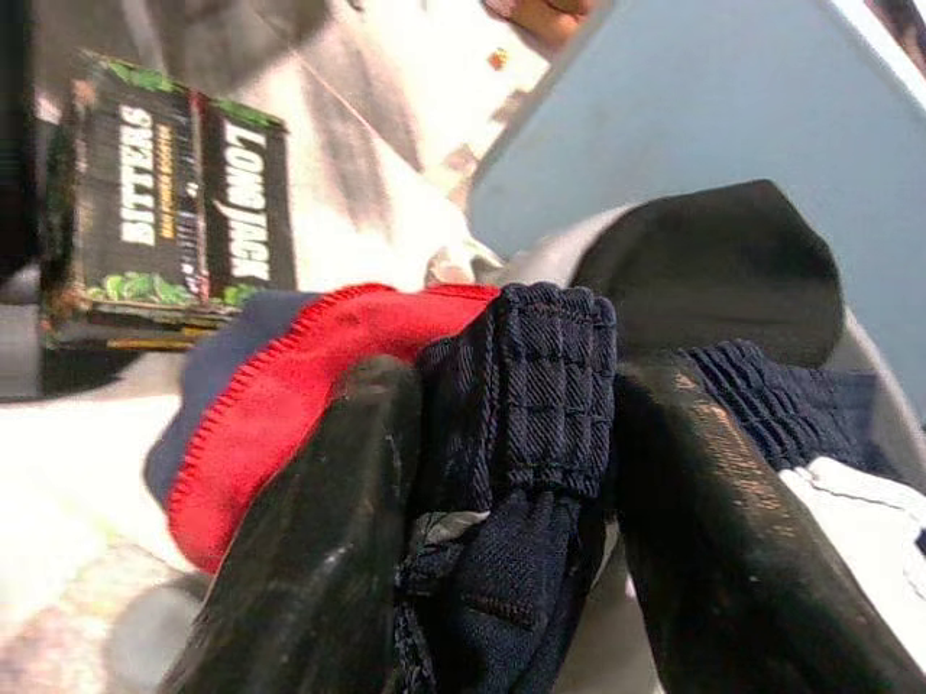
the navy waistband at 518,389, width
Give it in cm. -> 2.8 centimeters
Range to the navy waistband at 518,389? Give it in cm. -> 7.7 centimeters
Work out how far the red cloth at 258,422 is from the camera's viewpoint. Give it in cm. -> 10.9 centimeters
